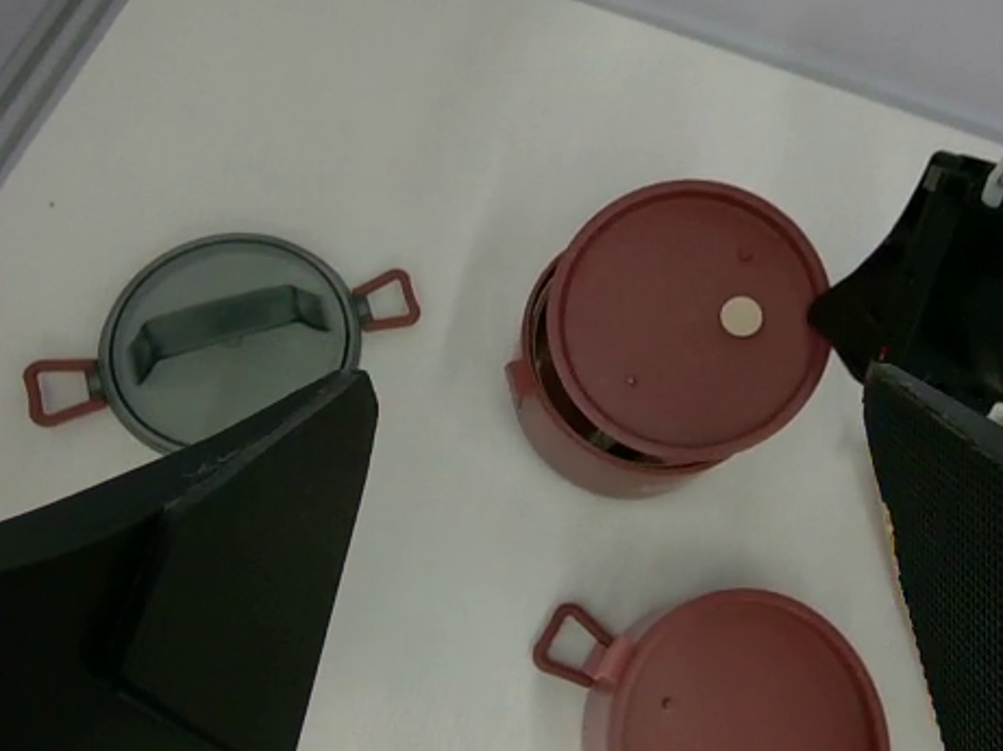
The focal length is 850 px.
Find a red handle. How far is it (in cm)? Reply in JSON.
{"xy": [85, 366], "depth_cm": 48.0}
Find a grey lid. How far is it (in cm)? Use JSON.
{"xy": [236, 321], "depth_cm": 47.1}
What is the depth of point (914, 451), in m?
0.125
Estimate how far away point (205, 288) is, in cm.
50.9
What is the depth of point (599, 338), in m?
0.413
